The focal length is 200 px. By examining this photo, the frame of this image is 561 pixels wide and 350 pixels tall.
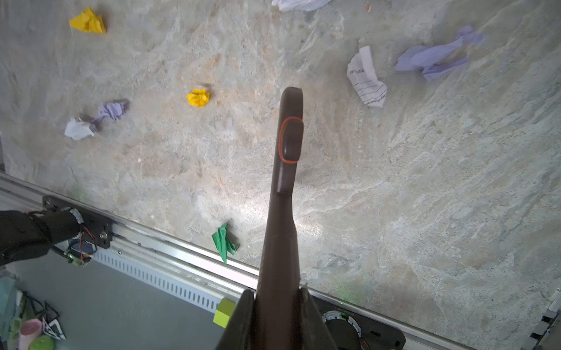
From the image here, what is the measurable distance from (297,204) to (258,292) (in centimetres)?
24.9

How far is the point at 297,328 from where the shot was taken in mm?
74

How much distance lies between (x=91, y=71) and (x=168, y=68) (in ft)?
0.567

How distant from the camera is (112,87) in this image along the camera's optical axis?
374 millimetres

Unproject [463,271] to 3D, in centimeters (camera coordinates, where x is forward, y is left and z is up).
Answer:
(28.5, -28.1, -11.1)

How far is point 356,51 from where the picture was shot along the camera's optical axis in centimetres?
26.6

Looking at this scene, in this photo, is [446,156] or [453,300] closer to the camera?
[446,156]

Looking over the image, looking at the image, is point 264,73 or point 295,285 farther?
point 264,73

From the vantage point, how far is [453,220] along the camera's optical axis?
0.276 meters

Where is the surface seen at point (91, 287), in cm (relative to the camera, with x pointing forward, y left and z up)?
(50.5, 46.1, -23.4)

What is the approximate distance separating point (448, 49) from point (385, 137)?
10.2 centimetres

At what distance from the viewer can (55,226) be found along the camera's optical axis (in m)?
0.402

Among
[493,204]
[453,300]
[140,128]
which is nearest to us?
[493,204]

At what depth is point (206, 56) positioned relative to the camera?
1.042ft

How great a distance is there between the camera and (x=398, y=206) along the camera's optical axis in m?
0.290

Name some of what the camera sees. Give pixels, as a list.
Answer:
- brown brush [289,145]

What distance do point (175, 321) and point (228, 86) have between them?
0.480 metres

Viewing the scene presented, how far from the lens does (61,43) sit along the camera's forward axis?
0.382 meters
